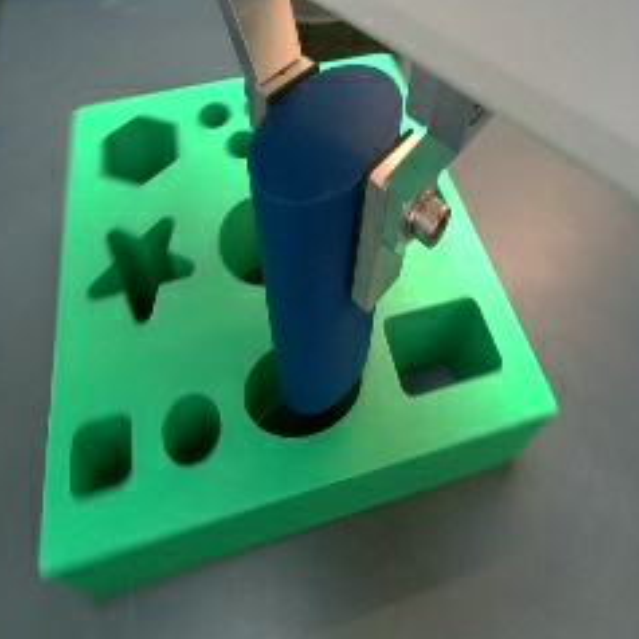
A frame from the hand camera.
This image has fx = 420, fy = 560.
How far from the camera would you say the spot at [210, 41] is?
A: 24.8cm
B: 15.2cm
C: 40.6cm
C: 40.6cm
What's the range from the camera to the spot at [111, 138]?
A: 13.3cm
B: 111.6cm
C: 55.0cm
D: 27.0cm
D: 27.0cm
need distance the spot at [210, 41] to the spot at [232, 334]
A: 16.0cm
B: 29.6cm
C: 8.6cm
D: 4.7cm
B: 29.6cm
Work out how far the spot at [232, 334] is from the camera's viewpoint.
A: 11.6cm
B: 20.7cm
C: 36.8cm
B: 20.7cm
Measure how far the spot at [111, 138] and the spot at [285, 157] are from each other.
A: 20.7cm
B: 5.5cm
C: 10.6cm
A: 20.7cm
